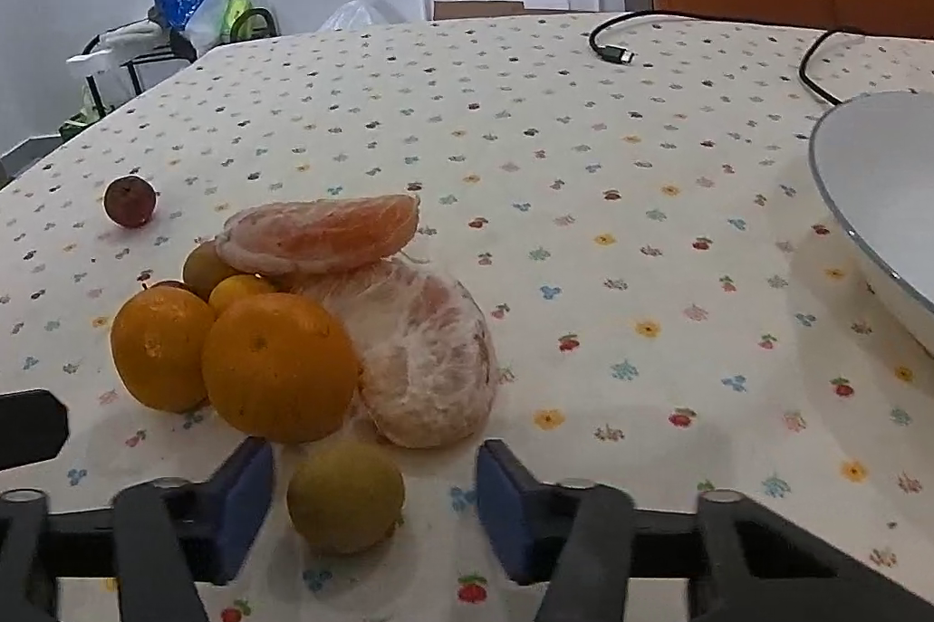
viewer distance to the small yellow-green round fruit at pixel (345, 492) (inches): 5.9
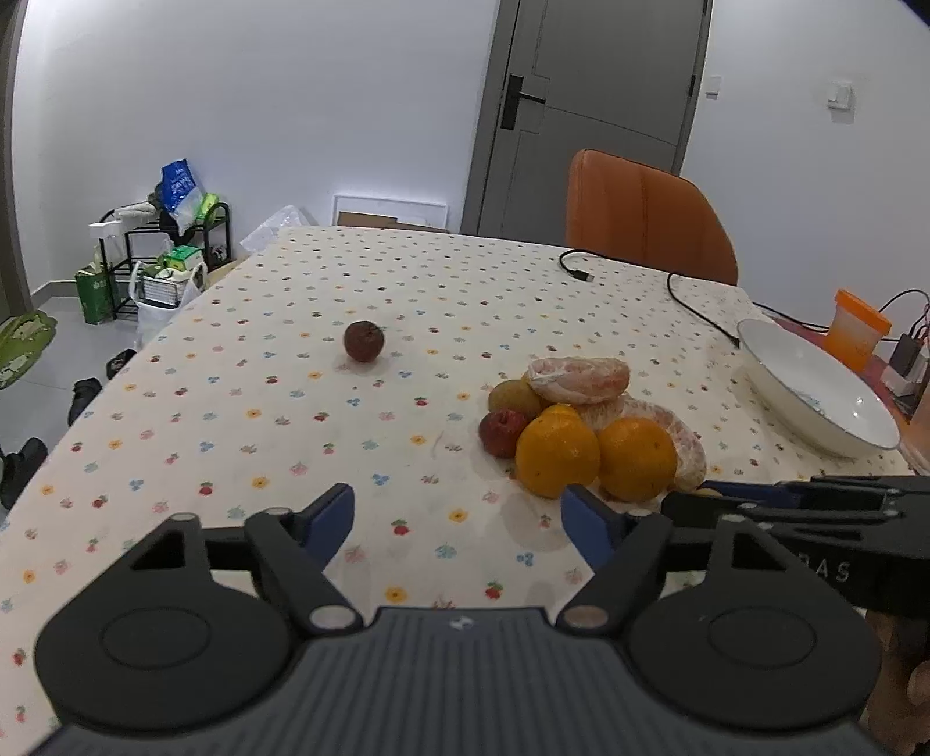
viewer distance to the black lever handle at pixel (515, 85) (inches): 53.5
